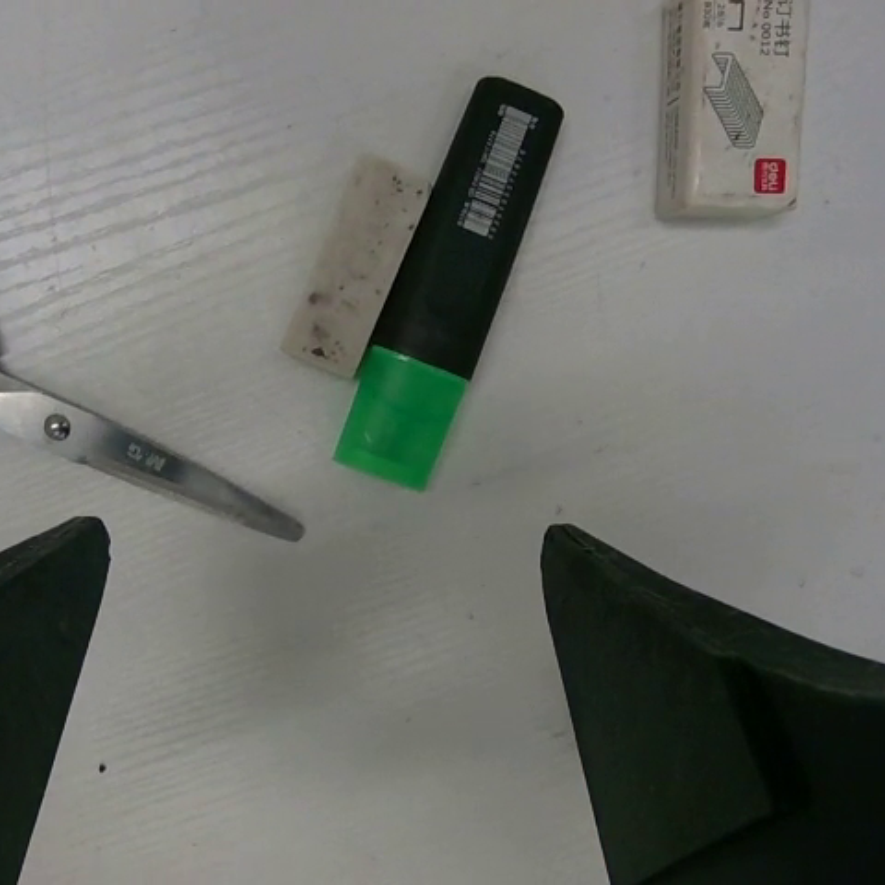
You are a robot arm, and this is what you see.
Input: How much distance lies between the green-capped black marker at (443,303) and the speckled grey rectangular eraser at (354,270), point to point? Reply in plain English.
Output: Measured point to point, the green-capped black marker and the speckled grey rectangular eraser are 2.4 cm apart.
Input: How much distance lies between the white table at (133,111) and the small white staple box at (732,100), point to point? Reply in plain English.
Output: Measured point to point, the white table and the small white staple box are 14.9 cm apart.
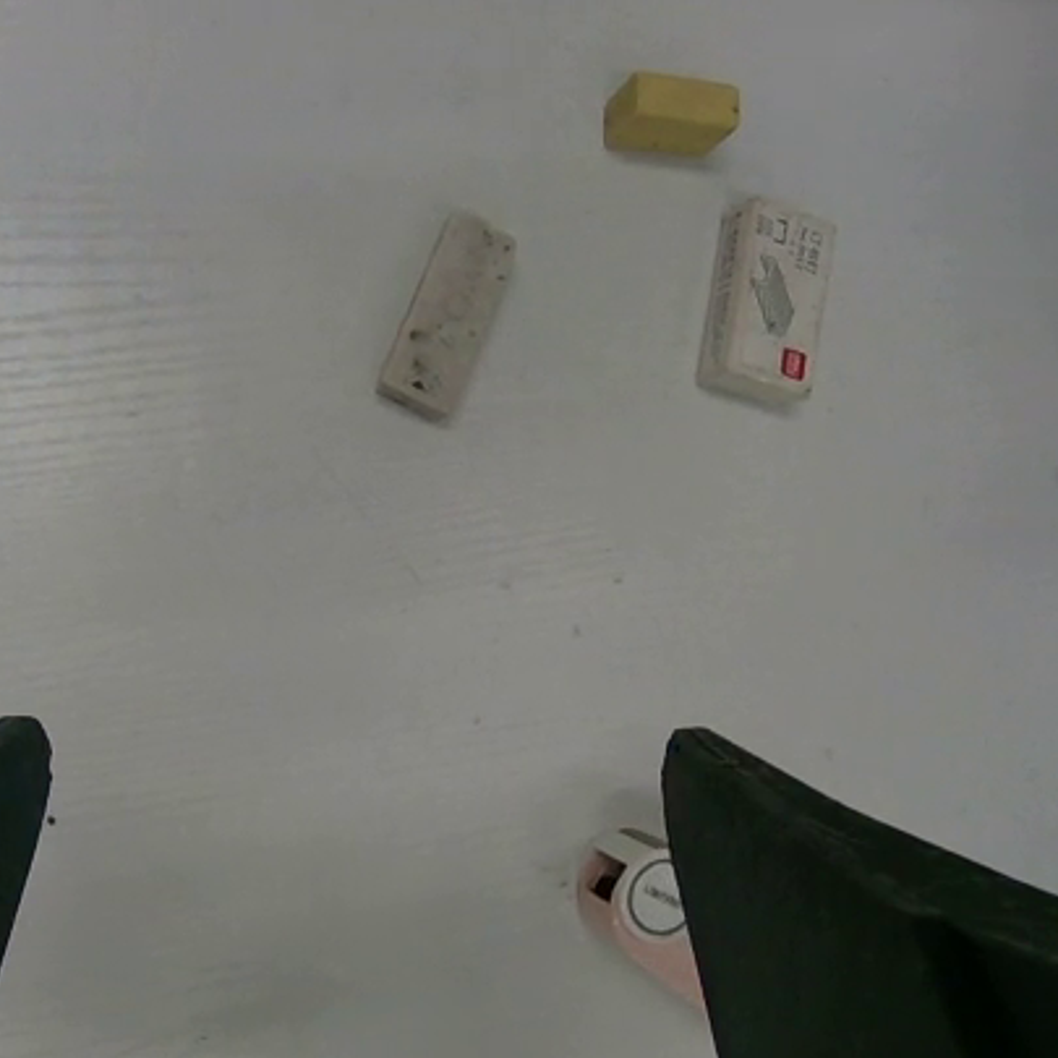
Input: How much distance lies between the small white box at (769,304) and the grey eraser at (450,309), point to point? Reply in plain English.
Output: Measured point to point, the small white box and the grey eraser at (450,309) are 9.6 cm apart.
